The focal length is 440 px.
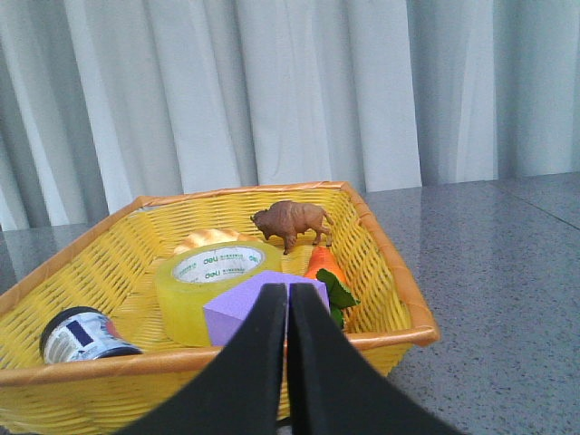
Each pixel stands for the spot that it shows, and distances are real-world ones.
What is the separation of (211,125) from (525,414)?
50.4 centimetres

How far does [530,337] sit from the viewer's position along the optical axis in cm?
30.1

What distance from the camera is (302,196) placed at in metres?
0.503

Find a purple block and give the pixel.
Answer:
[246,313]

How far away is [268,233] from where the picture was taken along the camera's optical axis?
1.493ft

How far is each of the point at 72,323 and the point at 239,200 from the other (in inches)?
9.92

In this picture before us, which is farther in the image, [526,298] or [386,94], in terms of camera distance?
[386,94]

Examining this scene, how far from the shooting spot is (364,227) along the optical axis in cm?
37.2

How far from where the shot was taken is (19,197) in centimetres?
67.4

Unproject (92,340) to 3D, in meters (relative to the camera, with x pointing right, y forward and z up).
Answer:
(-0.117, 0.262, -0.077)

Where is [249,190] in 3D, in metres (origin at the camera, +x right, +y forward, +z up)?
(-0.050, 0.508, 0.020)

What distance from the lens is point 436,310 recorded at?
343 millimetres

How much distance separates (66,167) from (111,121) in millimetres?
106

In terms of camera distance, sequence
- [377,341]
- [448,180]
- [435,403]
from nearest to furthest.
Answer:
[377,341] < [435,403] < [448,180]

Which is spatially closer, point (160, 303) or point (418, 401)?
point (418, 401)

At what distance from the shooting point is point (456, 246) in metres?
0.446

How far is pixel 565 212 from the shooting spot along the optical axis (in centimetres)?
50.4

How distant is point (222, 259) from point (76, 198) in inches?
15.07
